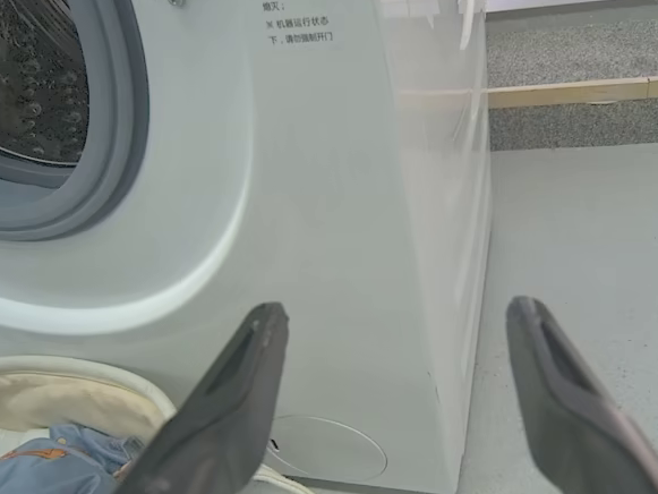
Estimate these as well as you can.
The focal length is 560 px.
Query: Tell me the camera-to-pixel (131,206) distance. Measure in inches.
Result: 14.5
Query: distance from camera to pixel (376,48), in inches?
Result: 9.1
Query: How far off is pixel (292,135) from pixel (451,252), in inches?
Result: 6.9
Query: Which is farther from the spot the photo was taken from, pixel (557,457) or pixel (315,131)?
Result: pixel (315,131)
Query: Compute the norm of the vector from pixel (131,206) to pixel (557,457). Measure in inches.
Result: 13.2
